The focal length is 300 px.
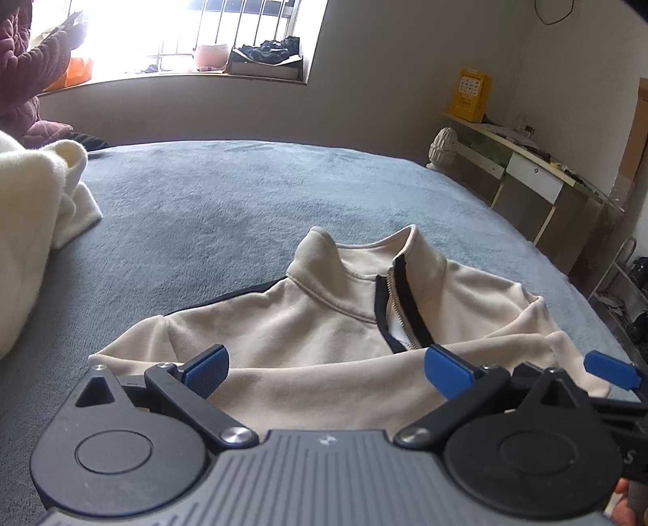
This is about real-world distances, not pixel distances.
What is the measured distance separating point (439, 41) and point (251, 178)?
132.8 centimetres

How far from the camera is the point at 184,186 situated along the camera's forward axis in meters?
0.409

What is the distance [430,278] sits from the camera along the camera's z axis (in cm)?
29.3

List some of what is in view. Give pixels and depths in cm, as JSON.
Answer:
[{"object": "desk", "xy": [534, 178], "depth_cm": 91.9}, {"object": "beige zip-neck pullover", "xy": [324, 336], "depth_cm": 23.6}]

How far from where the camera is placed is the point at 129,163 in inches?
17.93

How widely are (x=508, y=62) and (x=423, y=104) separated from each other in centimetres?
65.7

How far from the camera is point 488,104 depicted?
50.40 inches

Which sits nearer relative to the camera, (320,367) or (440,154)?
(320,367)

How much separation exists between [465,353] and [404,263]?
0.321 feet

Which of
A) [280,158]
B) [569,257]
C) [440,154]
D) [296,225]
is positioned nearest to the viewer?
[296,225]

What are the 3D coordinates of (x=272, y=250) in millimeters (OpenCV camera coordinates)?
(-59, -30, 324)

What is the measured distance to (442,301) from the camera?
289 mm

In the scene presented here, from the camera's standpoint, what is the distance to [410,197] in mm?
549

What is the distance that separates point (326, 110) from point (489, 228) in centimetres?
100.2

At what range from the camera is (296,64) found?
1189 millimetres

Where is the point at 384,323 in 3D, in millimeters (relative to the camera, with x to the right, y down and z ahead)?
(51, 40, 262)

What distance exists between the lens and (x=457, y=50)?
1089 mm

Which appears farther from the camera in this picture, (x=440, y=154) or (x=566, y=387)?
(x=440, y=154)
